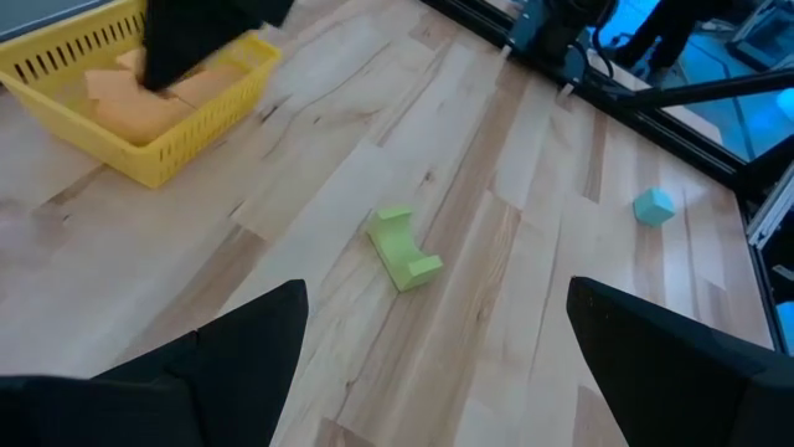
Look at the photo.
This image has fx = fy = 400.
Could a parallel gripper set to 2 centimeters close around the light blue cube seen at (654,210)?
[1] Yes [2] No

2

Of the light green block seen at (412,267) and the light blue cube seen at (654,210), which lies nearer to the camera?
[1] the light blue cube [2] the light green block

2

